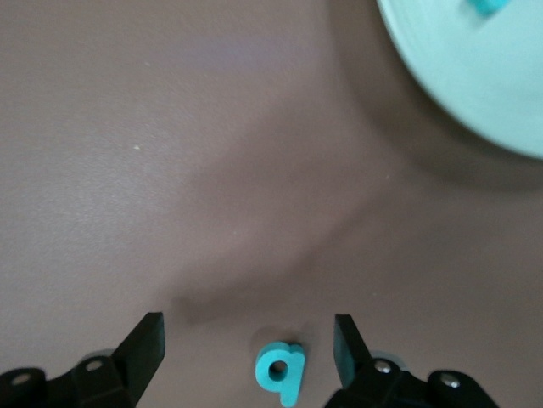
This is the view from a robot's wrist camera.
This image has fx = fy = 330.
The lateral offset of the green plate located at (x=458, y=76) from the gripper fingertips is 98 mm right.
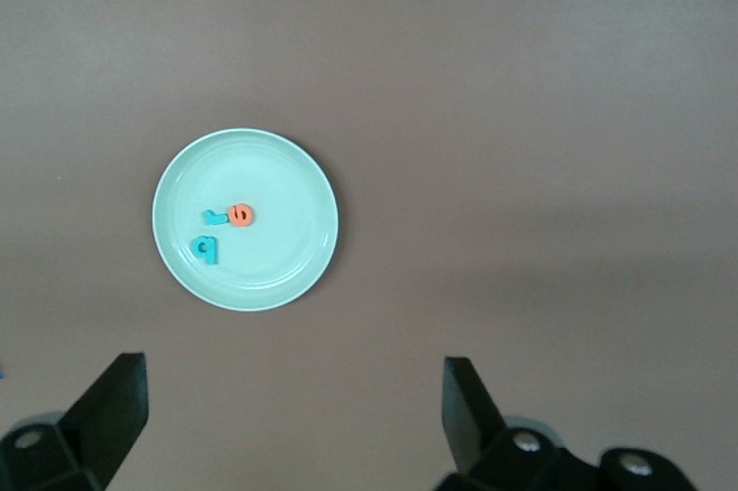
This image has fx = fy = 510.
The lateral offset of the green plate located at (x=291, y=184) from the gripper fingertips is 31 mm left.
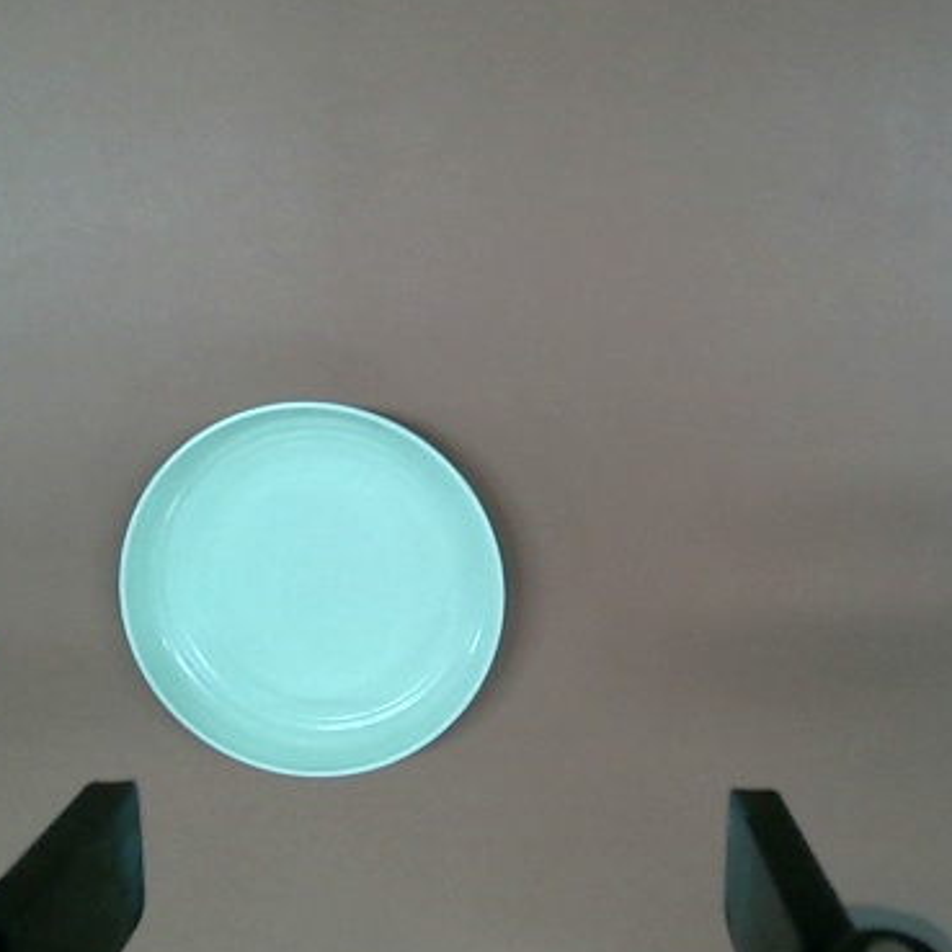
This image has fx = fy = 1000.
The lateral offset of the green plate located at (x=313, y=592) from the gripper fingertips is 90 mm left.
